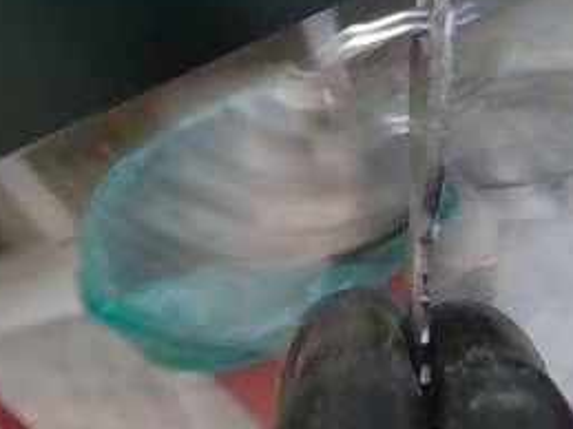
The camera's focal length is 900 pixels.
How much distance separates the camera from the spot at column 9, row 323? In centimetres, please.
112.0 centimetres.
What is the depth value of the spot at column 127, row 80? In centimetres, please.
90.1 centimetres.
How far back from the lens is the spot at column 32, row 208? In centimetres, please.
109.5 centimetres.
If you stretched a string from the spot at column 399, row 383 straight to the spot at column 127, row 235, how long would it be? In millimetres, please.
702 millimetres.
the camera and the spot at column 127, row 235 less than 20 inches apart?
No.
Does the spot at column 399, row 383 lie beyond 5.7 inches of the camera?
No.
